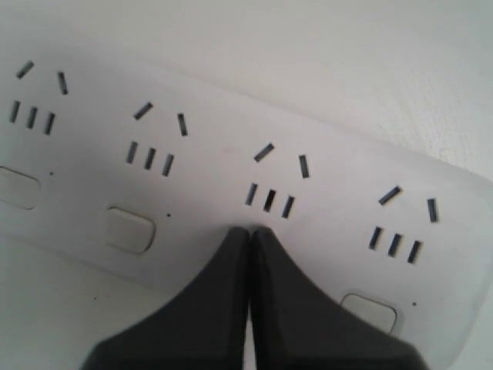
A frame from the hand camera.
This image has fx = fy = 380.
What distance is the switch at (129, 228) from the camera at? 13.1 cm
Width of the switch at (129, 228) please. 1.7 cm
